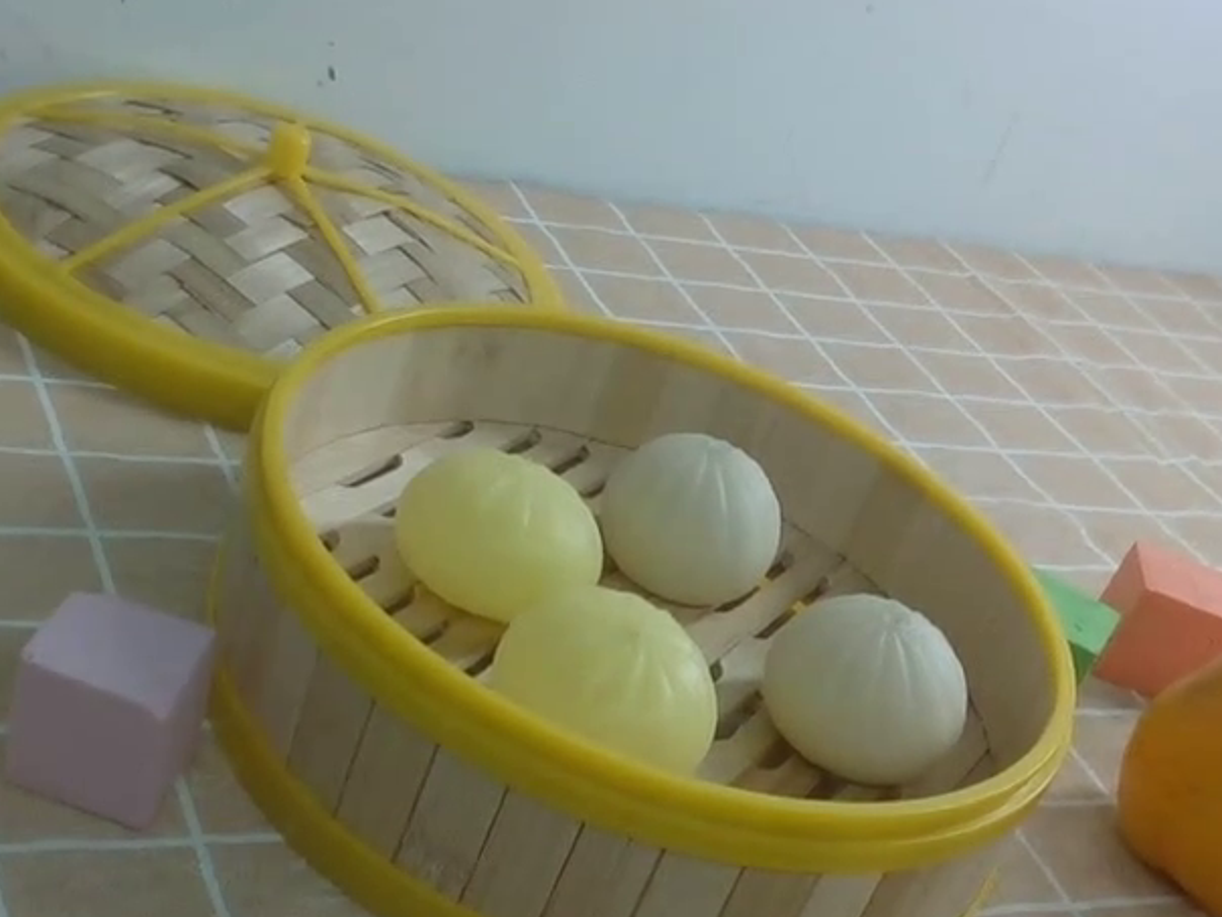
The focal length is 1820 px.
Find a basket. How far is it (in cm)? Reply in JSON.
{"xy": [737, 901], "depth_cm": 39.4}
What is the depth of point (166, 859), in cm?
41.0
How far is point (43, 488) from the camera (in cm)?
50.9
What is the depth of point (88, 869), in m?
0.400
